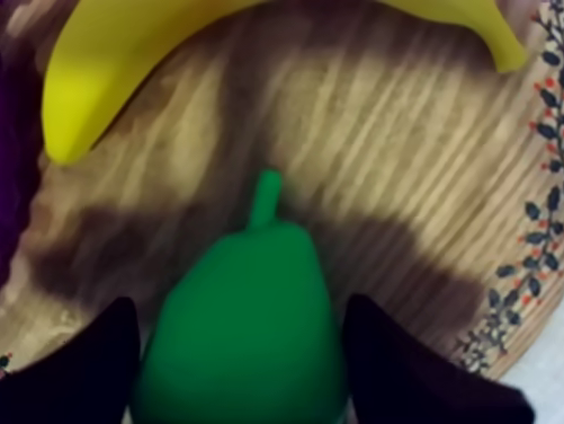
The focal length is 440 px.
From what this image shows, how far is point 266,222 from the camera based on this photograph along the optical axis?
0.127 metres

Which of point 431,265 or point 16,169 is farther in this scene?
point 431,265

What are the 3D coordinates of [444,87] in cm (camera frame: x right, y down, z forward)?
(5.4, -4.1, 13.3)

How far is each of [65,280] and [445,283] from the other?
5.46 inches

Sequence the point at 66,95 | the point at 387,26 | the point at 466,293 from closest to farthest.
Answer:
1. the point at 66,95
2. the point at 387,26
3. the point at 466,293

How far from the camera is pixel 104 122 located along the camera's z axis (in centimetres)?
12.0

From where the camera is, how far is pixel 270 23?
0.418ft

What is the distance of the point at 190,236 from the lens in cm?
14.4

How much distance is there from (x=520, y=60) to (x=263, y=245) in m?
0.102

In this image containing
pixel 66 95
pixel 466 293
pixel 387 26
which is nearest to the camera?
pixel 66 95

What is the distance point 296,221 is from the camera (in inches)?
5.64

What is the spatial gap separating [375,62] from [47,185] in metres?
0.118

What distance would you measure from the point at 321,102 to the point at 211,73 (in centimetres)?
3.6

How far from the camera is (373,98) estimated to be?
13.5 cm

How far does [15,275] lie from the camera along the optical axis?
0.482 feet

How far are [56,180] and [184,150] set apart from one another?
0.156 ft

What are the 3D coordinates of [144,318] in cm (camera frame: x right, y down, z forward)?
(-5.0, 3.9, 15.1)

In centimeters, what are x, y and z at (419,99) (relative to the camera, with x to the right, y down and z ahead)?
(4.5, -3.6, 13.4)

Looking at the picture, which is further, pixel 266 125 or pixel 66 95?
pixel 266 125

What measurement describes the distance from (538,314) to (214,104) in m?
0.142

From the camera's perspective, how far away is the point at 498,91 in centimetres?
13.2

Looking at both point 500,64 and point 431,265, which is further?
point 431,265

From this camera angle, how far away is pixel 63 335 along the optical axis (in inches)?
6.00
